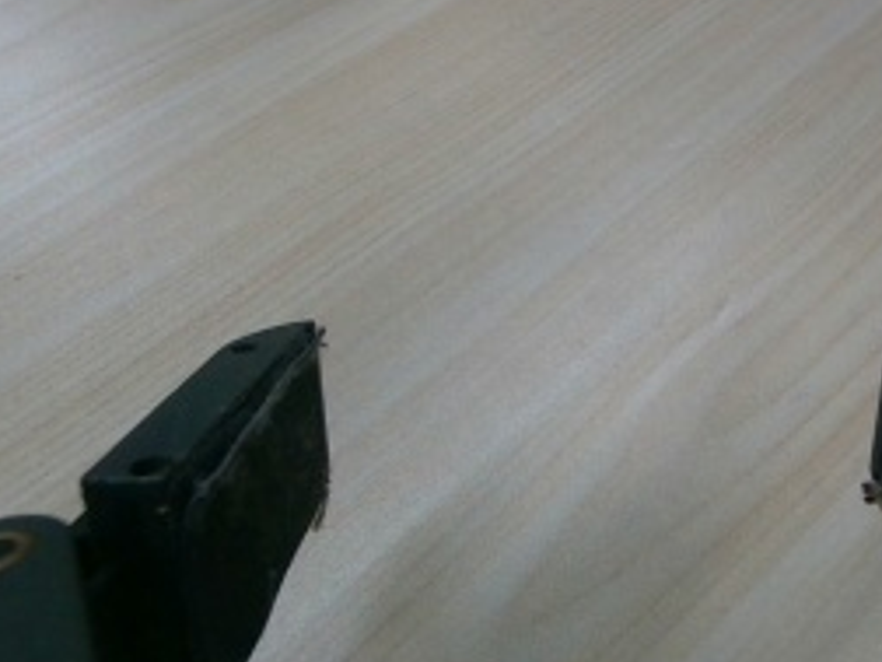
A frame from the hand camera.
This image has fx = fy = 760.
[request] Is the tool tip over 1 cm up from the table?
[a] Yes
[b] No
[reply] [a]
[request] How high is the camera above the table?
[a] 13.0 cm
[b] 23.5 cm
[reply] [a]
